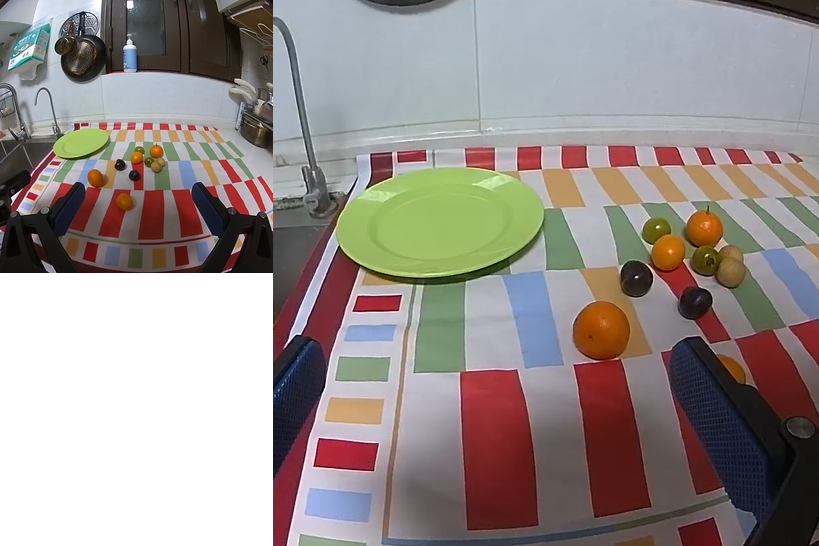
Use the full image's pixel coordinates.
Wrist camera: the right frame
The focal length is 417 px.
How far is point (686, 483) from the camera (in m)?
0.194
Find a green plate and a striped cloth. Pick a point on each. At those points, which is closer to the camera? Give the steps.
Green plate: at (439, 222), depth ≈ 45.3 cm
Striped cloth: at (537, 411), depth ≈ 25.2 cm
Comparison: 25.2 < 45.3
Answer: striped cloth
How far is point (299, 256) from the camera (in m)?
0.513
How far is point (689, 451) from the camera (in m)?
0.213
